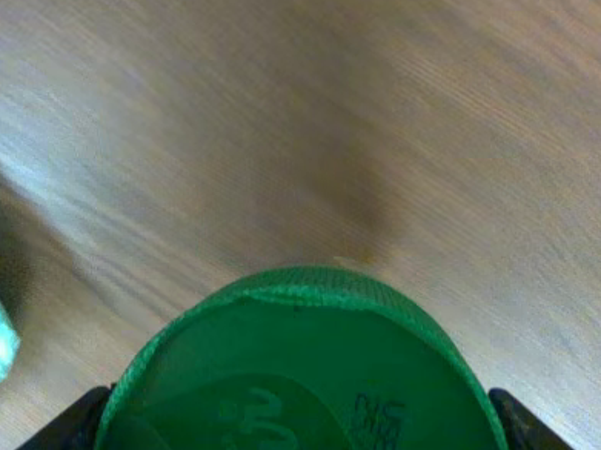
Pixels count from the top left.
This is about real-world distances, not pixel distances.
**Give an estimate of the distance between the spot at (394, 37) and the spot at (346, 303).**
12.7 centimetres

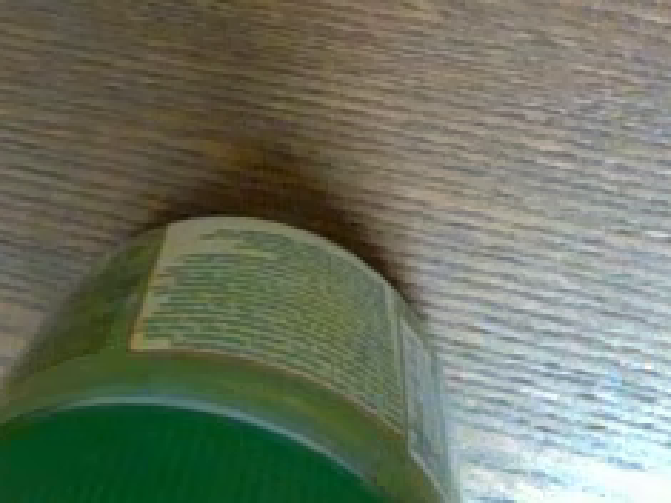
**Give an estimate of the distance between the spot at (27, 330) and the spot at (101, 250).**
2.1 centimetres

